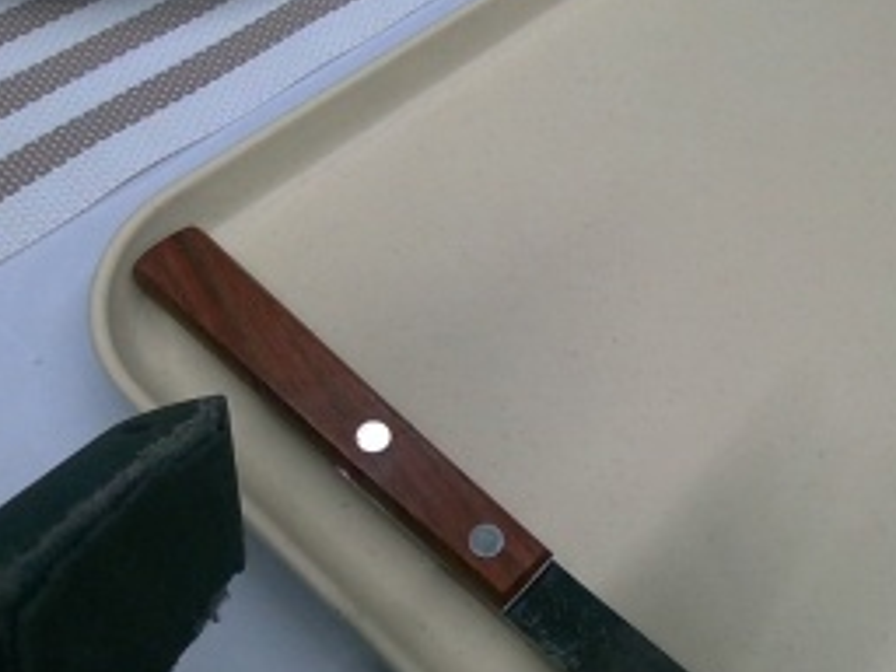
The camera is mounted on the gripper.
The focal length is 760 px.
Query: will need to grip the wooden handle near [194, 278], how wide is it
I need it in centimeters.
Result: Maybe 1.3 centimeters.
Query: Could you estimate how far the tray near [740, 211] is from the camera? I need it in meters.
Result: Roughly 0.186 meters from the viewpoint.
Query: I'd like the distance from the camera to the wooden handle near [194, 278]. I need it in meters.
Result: Depth: 0.148 meters.
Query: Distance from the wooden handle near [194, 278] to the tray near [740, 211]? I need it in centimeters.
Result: I'd say 12.4 centimeters.
